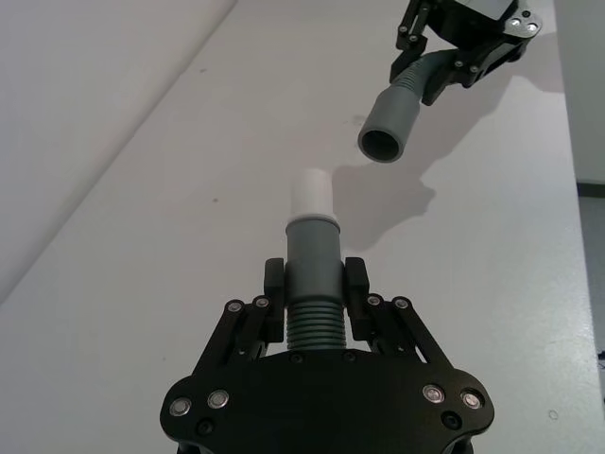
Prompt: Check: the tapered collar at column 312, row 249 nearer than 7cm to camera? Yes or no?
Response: No.

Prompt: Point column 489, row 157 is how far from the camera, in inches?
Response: 15.1in.

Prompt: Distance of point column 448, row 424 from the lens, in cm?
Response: 9.8cm.

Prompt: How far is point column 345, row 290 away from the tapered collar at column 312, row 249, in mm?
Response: 23mm.

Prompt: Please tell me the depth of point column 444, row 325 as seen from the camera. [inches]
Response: 10.8in.

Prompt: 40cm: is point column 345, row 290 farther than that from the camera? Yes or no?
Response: No.

